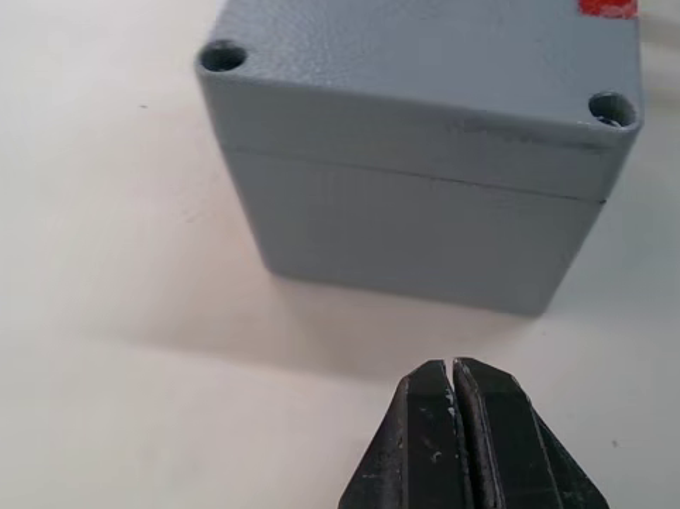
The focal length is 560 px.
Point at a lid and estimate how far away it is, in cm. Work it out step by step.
Pixel: (425, 61)
Edges: (209, 46), (641, 107)
Size in the image = sqrt((641 - 209)**2 + (107 - 46)**2) = 436 px
Real size ~ 7.2 cm
Distance = focal length * real size / size in the image = 560 * 7.2 / 436 = 9.2 cm
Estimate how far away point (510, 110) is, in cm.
8.8
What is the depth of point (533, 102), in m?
0.09
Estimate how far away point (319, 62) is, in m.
0.09
